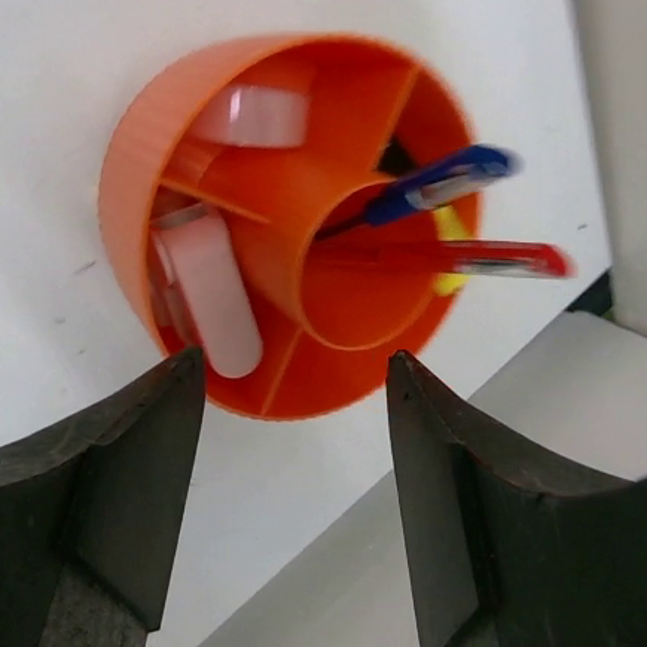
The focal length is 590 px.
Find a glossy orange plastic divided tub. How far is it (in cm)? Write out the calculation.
Location: (335, 323)
Opposite edges: (259, 416), (299, 34)
Span in pixels = √((299 - 259)² + (416 - 34)²) = 384 px
Physical span ≈ 13.9 cm
Depth = focal length × physical span / span in pixels = 590 × 13.9 / 384 = 21.4 cm
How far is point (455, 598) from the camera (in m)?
0.077
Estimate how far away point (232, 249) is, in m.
0.224
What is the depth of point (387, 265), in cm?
22.2
